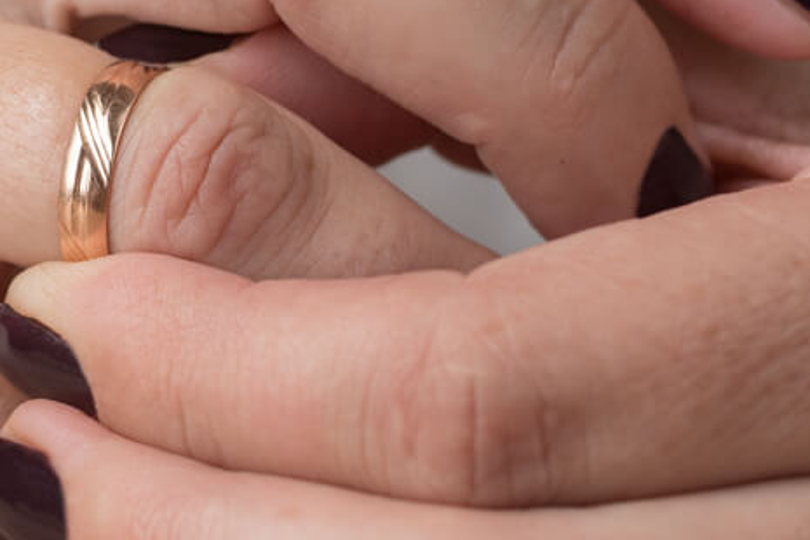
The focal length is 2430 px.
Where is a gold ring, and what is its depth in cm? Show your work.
Position in the image: (96, 157)
Opposite edges: (68, 262), (124, 61)
Size in pixels = sqrt((124 - 68)^2 + (262 - 61)^2) = 209 px
Physical size ≈ 1.9 cm
Depth = focal length * physical size / size in pixels = 2430 * 1.9 / 209 = 22.1 cm
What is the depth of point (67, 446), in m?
0.218
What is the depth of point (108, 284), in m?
0.217
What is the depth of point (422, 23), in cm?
21.9
